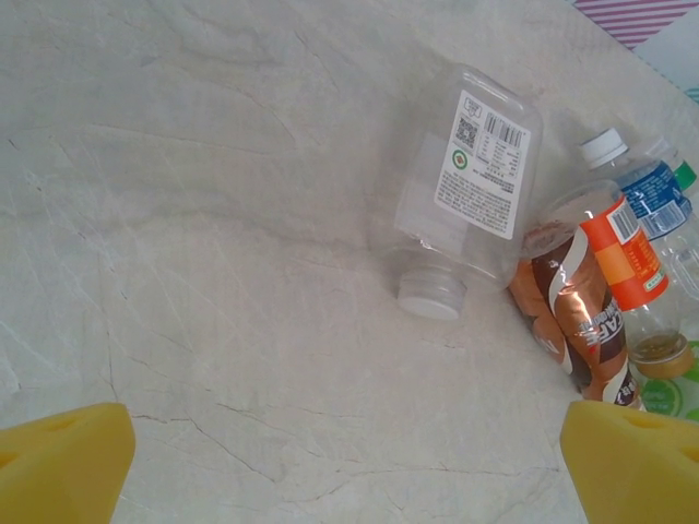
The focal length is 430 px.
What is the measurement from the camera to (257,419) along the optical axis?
0.243 meters

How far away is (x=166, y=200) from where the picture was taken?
0.247 meters

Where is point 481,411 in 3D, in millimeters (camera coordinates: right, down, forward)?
(96, 103, 297)

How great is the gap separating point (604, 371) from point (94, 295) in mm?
322

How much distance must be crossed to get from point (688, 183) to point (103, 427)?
1.460ft

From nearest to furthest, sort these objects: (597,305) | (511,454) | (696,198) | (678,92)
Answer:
(597,305)
(511,454)
(696,198)
(678,92)

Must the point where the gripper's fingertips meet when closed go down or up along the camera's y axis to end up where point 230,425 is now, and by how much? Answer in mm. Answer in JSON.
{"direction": "down", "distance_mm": 55}

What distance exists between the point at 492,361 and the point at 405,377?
7.1 cm

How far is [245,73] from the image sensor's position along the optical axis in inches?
11.03

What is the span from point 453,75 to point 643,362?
0.264 meters

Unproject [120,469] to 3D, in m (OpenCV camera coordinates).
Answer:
(-0.046, 0.043, 0.088)

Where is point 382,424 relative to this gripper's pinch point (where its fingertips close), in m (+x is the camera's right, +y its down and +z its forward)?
(0.024, 0.066, 0.176)

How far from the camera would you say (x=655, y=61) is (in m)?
0.464

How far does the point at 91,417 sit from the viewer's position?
3.15 inches

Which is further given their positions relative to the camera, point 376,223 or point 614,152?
point 614,152

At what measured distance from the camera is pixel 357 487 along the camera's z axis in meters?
0.256

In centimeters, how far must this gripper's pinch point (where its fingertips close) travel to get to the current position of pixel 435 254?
17.1

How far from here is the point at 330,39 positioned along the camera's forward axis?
0.309 metres

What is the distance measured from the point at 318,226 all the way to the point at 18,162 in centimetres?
16.7

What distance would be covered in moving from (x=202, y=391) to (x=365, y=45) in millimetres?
266

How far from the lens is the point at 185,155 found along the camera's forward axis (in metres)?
0.256

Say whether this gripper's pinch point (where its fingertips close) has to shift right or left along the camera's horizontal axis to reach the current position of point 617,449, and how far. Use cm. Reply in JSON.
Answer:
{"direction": "right", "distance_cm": 4.9}

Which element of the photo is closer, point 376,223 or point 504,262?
point 504,262

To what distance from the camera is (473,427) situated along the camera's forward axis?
0.292 m

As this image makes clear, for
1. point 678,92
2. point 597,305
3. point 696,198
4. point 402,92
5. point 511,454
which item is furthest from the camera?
point 678,92

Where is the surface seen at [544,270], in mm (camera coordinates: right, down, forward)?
(127, 4, 269)

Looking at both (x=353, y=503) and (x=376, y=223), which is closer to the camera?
(x=353, y=503)
